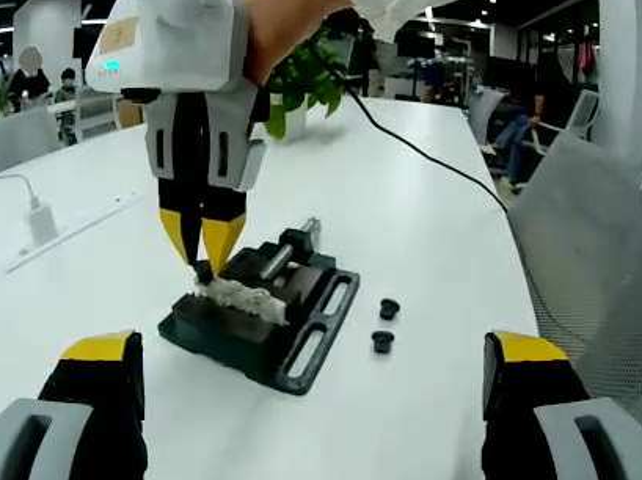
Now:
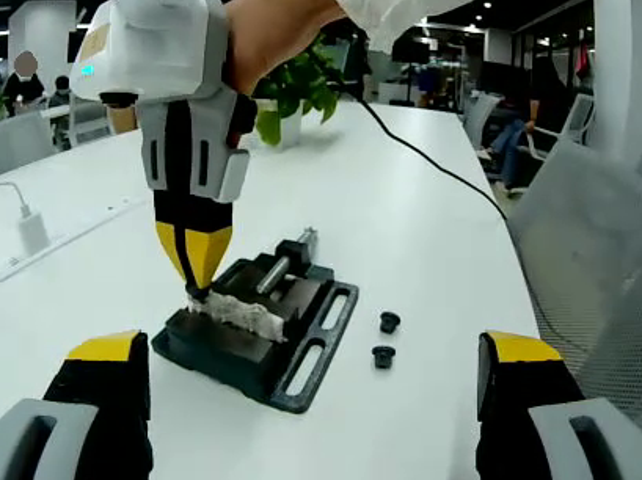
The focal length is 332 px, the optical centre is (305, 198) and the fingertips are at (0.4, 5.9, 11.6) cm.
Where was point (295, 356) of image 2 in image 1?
[297, 340]
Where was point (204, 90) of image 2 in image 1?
[229, 84]
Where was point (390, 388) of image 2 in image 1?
[389, 373]
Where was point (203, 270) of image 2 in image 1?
[219, 256]
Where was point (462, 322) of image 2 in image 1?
[462, 313]
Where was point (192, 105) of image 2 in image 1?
[209, 98]
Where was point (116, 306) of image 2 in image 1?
[121, 297]
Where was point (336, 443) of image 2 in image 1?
[336, 424]
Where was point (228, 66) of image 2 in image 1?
[248, 60]
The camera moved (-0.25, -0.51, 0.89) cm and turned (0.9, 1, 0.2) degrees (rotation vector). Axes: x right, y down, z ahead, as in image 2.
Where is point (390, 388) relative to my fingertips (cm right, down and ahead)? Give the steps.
In image 1: (389, 373)
Lens distortion: too large to triangulate
Depth ~ 21.8 cm
Right of the camera ~ 6.5 cm
Down from the camera ~ 14.6 cm
From the fingertips = (right, down, depth) - fingertips = (6.5, 14.6, 21.8) - (0.4, 5.9, 11.6) = (6.1, 8.7, 10.2) cm
Between the fingers? no
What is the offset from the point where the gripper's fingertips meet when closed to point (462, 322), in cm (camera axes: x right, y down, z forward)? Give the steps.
In image 1: (462, 313)
Lens distortion: too large to triangulate
Depth ~ 28.4 cm
Right of the camera ~ 15.4 cm
Down from the camera ~ 12.1 cm
From the fingertips = (right, down, depth) - fingertips = (15.4, 12.1, 28.4) - (0.4, 5.9, 11.6) = (15.0, 6.2, 16.8) cm
Between the fingers? no
